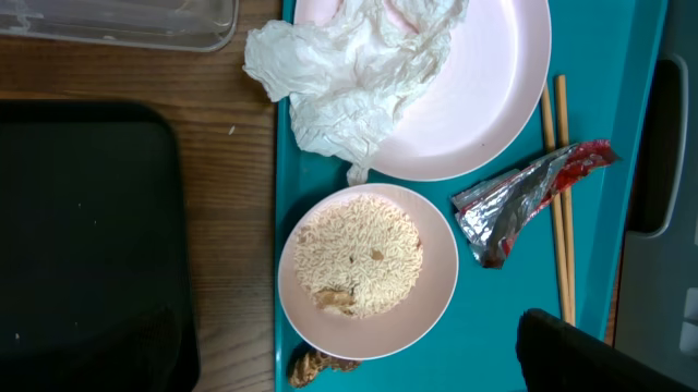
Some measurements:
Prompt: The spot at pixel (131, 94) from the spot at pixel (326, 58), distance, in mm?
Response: approx 125 millimetres

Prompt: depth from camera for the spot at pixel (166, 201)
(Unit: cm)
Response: 23.5 centimetres.

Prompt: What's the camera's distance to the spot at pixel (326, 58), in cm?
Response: Its depth is about 22.4 centimetres.

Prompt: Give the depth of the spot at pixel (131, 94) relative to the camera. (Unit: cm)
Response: 22.1 centimetres from the camera.

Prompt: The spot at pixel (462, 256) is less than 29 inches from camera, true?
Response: Yes

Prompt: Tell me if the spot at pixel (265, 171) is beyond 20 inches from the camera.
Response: No

